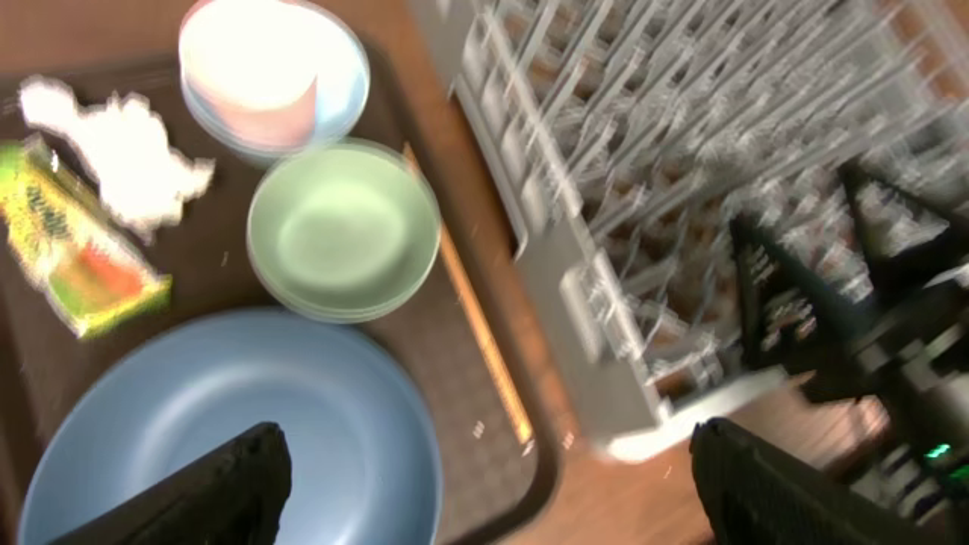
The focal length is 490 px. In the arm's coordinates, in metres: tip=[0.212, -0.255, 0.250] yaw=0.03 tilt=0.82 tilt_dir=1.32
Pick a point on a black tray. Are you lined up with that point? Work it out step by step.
Black tray: pixel (495, 445)
Spot straight below the gripper: (373, 440)
Gap right in the image ≈ 0.086 m
Gap up in the image ≈ -0.003 m
Image right, in the arm's axes = (cos(yaw), sin(yaw)) = (cos(0.03), sin(0.03)) = (1.000, 0.030)
Image up, in the arm's axes = (-sin(yaw), cos(yaw)) = (-0.030, 1.000)
Move = gap right × image right + gap up × image up = 0.086 × (1.000, 0.030) + (-0.003) × (-0.030, 1.000) = (0.086, 0.000) m
New position = tip + move = (0.212, -0.255) + (0.086, 0.000) = (0.298, -0.255) m
Length of the move = √(0.086² + 0.000²) = 0.086 m
Lined up (within 0.02 m)? 0.086 ≥ 0.02, so no
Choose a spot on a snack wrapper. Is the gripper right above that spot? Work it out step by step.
Snack wrapper: pixel (82, 265)
Spot straight below the gripper: (373, 440)
Gap right in the image ≈ -0.189 m
Gap up in the image ≈ 0.101 m
Image right, in the arm's axes = (cos(yaw), sin(yaw)) = (cos(0.03), sin(0.03)) = (1.000, 0.030)
Image up, in the arm's axes = (-sin(yaw), cos(yaw)) = (-0.030, 1.000)
Move = gap right × image right + gap up × image up = -0.189 × (1.000, 0.030) + 0.101 × (-0.030, 1.000) = (-0.192, 0.095) m
New position = tip + move = (0.212, -0.255) + (-0.192, 0.095) = (0.020, -0.160) m
Length of the move = √((-0.192)² + 0.095²) = 0.214 m
Lined up (within 0.02 m)? 0.214 ≥ 0.02, so no
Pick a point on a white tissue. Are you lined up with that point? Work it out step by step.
White tissue: pixel (149, 180)
Spot straight below the gripper: (373, 440)
Gap right in the image ≈ -0.159 m
Gap up in the image ≈ 0.158 m
Image right, in the arm's axes = (cos(yaw), sin(yaw)) = (cos(0.03), sin(0.03)) = (1.000, 0.030)
Image up, in the arm's axes = (-sin(yaw), cos(yaw)) = (-0.030, 1.000)
Move = gap right × image right + gap up × image up = -0.159 × (1.000, 0.030) + 0.158 × (-0.030, 1.000) = (-0.164, 0.153) m
New position = tip + move = (0.212, -0.255) + (-0.164, 0.153) = (0.048, -0.102) m
Length of the move = √((-0.164)² + 0.153²) = 0.224 m
Lined up (within 0.02 m)? 0.224 ≥ 0.02, so no
